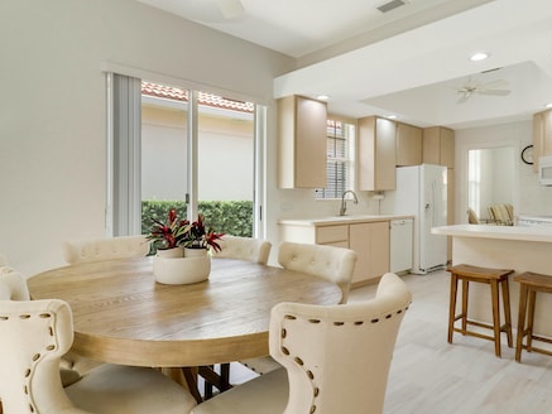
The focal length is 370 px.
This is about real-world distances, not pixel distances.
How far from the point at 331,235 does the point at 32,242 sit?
2.91 meters

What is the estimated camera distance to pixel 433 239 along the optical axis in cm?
567

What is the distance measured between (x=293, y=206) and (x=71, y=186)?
2.54 meters

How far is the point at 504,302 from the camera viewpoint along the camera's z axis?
2733 millimetres

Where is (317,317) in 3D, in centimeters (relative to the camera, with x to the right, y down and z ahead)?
(10, 26, 87)

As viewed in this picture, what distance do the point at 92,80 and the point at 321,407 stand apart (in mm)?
3142

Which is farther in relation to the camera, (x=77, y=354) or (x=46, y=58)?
(x=46, y=58)

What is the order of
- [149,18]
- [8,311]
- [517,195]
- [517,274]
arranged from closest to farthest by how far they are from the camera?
[8,311], [517,274], [149,18], [517,195]

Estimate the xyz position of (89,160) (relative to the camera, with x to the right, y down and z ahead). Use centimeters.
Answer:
(-155, -38, 310)

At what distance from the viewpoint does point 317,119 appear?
4555 millimetres

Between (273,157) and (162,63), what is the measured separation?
1.59m

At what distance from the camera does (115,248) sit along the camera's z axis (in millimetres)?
2618

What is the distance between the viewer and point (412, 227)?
5.58 metres

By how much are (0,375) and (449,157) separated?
667cm

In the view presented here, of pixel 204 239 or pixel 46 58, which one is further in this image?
pixel 46 58

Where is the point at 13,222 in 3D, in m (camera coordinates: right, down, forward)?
(-1.94, 0.12, 2.77)

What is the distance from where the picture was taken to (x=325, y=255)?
201 centimetres

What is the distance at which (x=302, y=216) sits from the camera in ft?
15.9

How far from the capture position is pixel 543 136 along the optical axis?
510 centimetres

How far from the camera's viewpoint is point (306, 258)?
6.93 feet

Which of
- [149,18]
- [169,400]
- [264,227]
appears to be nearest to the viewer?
[169,400]

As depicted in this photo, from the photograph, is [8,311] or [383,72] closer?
[8,311]

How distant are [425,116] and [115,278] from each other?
17.6 ft
